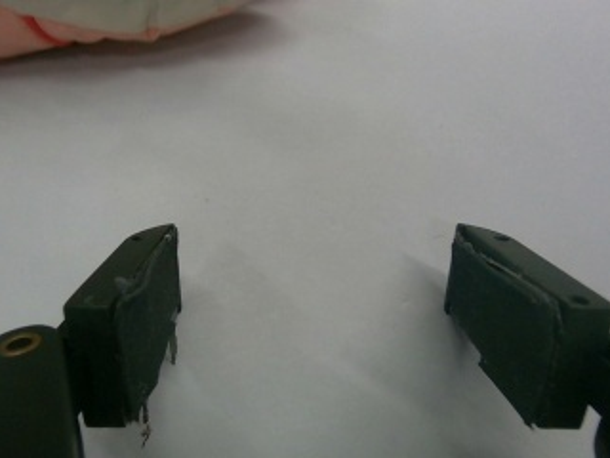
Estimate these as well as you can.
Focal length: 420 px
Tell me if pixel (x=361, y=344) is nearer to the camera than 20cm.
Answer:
Yes.
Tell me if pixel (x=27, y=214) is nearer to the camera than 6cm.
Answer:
No.
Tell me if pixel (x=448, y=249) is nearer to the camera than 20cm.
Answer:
Yes.
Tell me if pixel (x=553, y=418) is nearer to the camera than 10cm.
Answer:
Yes.
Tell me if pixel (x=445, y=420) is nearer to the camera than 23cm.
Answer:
Yes.
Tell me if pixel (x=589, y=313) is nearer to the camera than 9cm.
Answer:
Yes.
